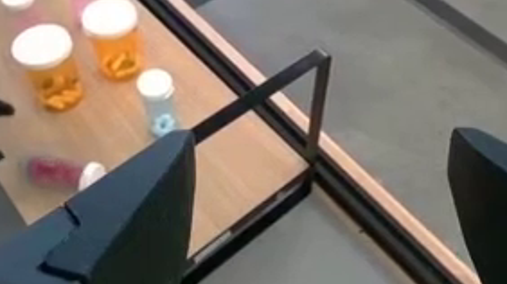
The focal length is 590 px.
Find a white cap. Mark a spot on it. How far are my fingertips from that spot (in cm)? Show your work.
Where the fingertips would meet: at (339, 166), depth ~ 10.9 cm
White cap: at (110, 13), depth ~ 48.6 cm
Forward = object depth - fingertip depth = 48.6 - 10.9 = 37.7 cm
Right of the fingertips ~ -15.2 cm
Down from the fingertips ~ -6.2 cm
Total distance = sqrt(forward**2 + right**2 + down**2) = sqrt(37.7**2 + (-15.2)**2 + (-6.2)**2) = 41.1 cm
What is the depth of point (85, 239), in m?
0.065
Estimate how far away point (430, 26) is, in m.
1.855
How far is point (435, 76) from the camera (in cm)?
171.1
